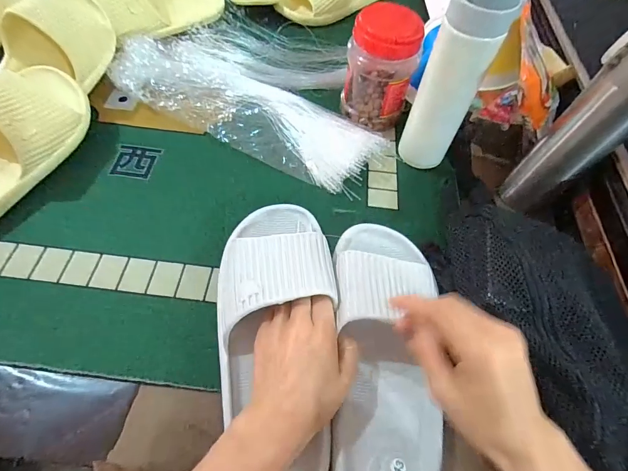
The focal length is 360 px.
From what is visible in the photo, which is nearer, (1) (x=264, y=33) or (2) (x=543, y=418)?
(2) (x=543, y=418)

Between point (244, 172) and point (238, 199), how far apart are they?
0.043 metres

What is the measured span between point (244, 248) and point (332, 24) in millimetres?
513

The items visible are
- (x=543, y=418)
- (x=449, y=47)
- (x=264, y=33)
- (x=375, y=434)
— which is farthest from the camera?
(x=264, y=33)

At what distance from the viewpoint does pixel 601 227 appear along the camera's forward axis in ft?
1.300

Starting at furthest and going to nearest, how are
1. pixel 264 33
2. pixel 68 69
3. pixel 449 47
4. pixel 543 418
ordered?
pixel 264 33 > pixel 68 69 > pixel 449 47 > pixel 543 418

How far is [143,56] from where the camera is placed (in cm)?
52.4

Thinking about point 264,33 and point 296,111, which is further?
point 264,33

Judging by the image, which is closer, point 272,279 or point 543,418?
point 543,418

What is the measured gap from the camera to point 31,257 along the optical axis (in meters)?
0.393

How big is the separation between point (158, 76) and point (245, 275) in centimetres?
36.6

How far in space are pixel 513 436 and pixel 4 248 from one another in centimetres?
51.6

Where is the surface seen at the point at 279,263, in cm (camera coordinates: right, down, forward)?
(-3.3, 2.7, 34.1)

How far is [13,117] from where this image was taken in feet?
1.265

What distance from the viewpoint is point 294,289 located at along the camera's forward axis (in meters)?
0.313

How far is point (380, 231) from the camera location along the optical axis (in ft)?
1.339

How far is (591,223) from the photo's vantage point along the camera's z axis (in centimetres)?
41.0

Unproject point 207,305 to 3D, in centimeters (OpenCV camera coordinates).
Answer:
(-11.2, 7.4, 37.6)

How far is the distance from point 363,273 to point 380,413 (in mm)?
127

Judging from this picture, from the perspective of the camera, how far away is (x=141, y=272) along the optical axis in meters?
0.389

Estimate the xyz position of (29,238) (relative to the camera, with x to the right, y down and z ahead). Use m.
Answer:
(-0.321, 0.004, 0.402)

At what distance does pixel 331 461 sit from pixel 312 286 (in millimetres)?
150

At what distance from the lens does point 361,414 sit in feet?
1.048
